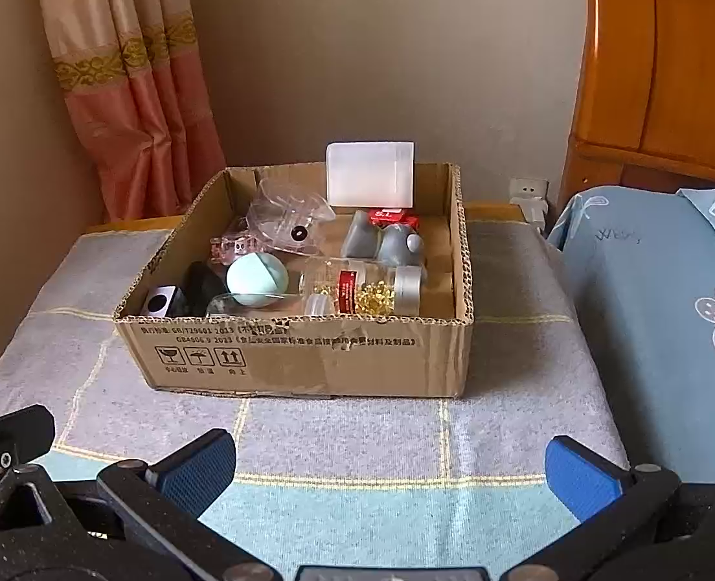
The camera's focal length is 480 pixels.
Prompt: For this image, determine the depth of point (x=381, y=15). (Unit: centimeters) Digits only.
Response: 84.3

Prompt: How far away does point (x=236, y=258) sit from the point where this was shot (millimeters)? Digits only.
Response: 444

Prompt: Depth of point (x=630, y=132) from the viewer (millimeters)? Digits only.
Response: 712

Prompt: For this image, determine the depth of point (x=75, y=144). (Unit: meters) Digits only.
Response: 0.748

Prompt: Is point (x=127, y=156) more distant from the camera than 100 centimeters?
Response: no

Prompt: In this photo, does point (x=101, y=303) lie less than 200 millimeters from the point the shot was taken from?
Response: no

